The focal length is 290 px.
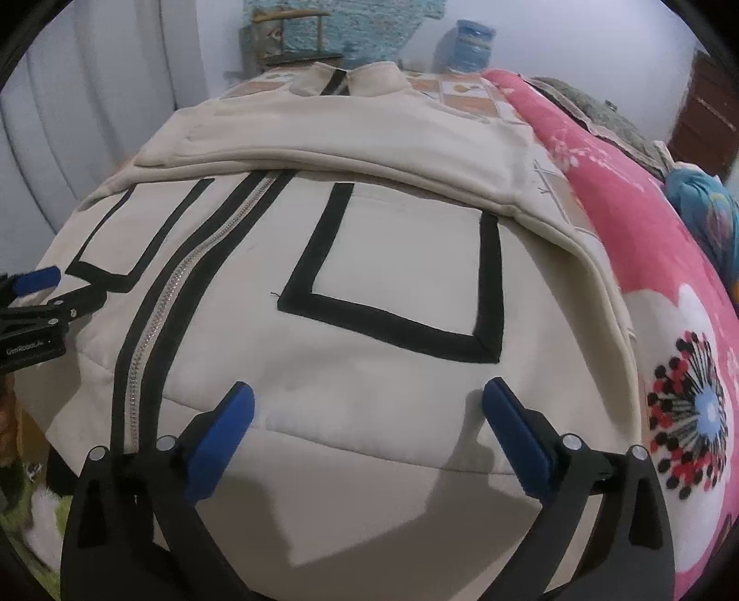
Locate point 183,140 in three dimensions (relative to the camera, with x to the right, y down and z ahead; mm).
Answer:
(-203, -184, 227)

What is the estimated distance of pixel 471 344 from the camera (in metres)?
0.135

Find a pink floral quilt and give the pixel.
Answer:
(669, 287)

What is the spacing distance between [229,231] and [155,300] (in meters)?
0.067

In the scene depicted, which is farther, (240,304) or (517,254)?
(517,254)

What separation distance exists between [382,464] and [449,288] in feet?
0.323

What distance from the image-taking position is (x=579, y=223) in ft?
0.618

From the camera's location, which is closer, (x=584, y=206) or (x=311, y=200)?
(x=311, y=200)

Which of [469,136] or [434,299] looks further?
[469,136]

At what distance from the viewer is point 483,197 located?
0.627 ft

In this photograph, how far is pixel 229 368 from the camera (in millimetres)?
117

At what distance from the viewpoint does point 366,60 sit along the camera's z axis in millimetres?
1367

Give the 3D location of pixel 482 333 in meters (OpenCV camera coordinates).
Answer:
(0.061, 0.014, 0.139)

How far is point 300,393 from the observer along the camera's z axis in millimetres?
115

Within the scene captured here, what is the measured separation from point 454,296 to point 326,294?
0.069 metres

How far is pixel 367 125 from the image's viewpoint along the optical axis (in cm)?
23.5

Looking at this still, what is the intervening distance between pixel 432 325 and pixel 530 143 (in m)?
0.267

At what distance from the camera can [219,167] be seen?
207 millimetres
